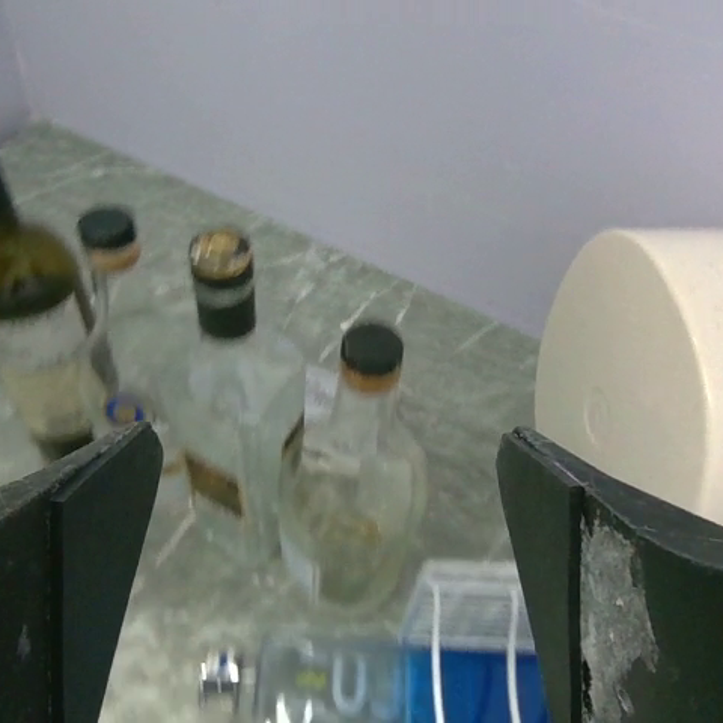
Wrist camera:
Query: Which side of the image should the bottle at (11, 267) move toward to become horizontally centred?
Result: Right.
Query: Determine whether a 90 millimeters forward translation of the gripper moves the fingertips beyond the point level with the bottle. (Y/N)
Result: N.
